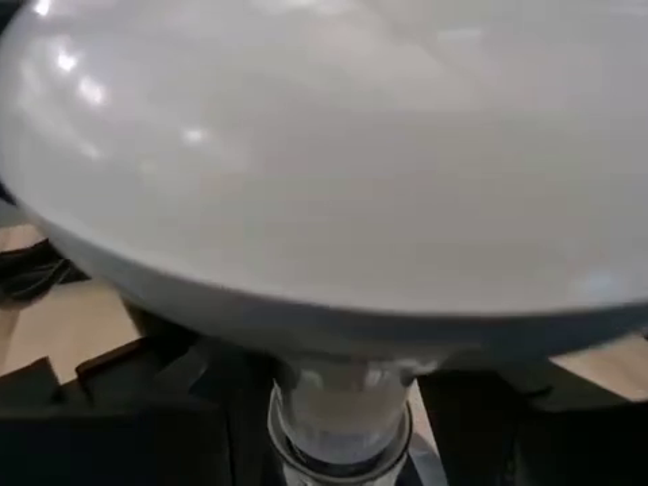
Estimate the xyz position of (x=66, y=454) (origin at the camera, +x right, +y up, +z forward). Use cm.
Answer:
(-2.1, -1.8, 3.5)

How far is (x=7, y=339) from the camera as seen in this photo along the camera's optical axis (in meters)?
0.415

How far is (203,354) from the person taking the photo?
0.236 feet

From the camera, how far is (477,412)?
7.2 cm

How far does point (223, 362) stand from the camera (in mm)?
71

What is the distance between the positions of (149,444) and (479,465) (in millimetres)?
57

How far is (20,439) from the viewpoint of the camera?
3.5cm

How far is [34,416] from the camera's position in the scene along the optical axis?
0.119 feet

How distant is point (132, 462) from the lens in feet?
0.118

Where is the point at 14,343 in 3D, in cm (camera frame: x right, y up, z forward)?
(-30.1, -9.8, 41.2)

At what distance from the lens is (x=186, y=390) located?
0.202 ft

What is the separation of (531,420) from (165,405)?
0.047 meters

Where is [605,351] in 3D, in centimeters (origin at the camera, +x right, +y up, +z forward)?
(28.0, -10.8, 44.3)

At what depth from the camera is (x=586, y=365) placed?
0.426 meters

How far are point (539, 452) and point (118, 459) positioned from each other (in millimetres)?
50
